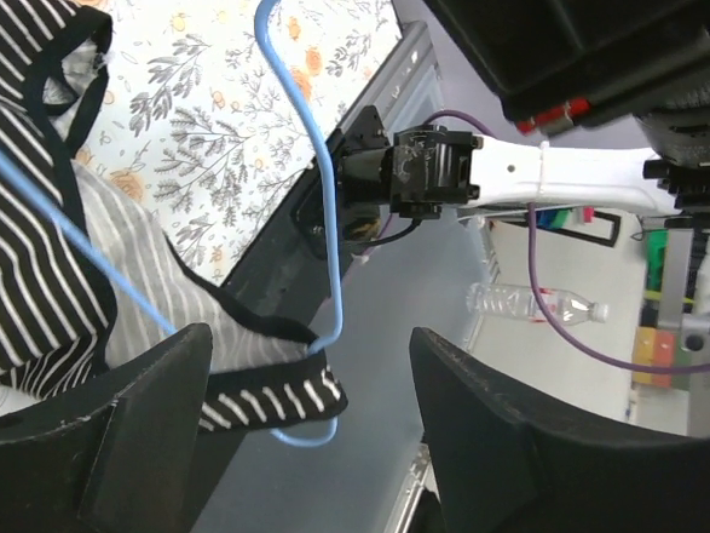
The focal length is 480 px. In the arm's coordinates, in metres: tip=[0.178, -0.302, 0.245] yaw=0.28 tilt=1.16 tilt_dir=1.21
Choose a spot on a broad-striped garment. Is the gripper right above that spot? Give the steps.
Broad-striped garment: at (34, 321)
Spot straight below the gripper: (45, 301)
Offset right in the picture: about -0.005 m
Offset up in the picture: about -0.010 m
Picture right, in the arm's axes = (cos(yaw), sin(yaw)) = (cos(0.28), sin(0.28)) = (0.961, 0.276)
Picture up, in the arm's axes = (-sin(yaw), cos(yaw)) = (-0.276, 0.961)
Move = offset right * picture right + offset up * picture up = -0.005 * (0.961, 0.276) + (-0.010) * (-0.276, 0.961) = (-0.002, -0.011) m
Target = tip + move = (0.178, -0.302) + (-0.002, -0.011) = (0.176, -0.313) m
Length of the move = sqrt((-0.002)^2 + (-0.011)^2) = 0.011 m
Lined up (within 0.02 m)? 0.011 < 0.02, so yes
